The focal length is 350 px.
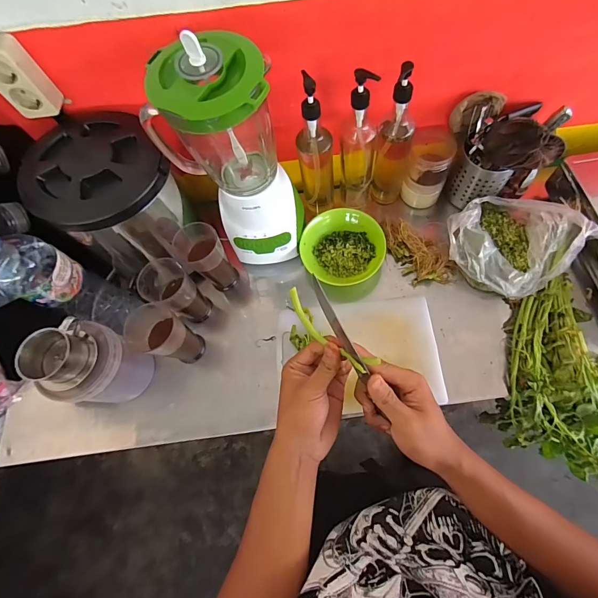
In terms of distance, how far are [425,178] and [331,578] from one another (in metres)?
0.655

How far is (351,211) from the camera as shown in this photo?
0.681 metres

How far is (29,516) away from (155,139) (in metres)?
1.583

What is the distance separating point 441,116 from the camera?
623mm

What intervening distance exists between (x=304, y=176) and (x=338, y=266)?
0.631ft

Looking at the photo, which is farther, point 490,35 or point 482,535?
point 490,35

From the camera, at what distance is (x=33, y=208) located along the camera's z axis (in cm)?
53.3

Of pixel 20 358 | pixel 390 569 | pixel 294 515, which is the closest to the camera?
pixel 390 569

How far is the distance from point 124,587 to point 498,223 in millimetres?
1620

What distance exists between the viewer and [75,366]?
1.901 ft

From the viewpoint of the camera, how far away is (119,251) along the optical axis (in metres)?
0.662

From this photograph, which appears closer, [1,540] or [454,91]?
[454,91]

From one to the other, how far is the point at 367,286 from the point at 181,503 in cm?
111.8

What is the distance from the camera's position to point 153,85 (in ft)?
1.366

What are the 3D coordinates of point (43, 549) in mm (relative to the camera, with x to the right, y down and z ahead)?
(-901, 885, 1403)

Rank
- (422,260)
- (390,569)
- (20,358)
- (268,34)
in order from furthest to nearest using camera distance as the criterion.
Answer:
(422,260) > (20,358) > (268,34) > (390,569)

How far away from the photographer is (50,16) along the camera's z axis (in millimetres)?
452

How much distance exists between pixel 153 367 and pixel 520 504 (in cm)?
64.5

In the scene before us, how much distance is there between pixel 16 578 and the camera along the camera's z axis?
1.374m

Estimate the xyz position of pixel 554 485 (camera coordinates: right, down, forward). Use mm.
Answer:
(877, 635, 1167)

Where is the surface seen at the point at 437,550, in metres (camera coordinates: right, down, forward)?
(0.145, 0.257, 0.368)

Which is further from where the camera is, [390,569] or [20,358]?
[20,358]

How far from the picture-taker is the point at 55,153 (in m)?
0.568
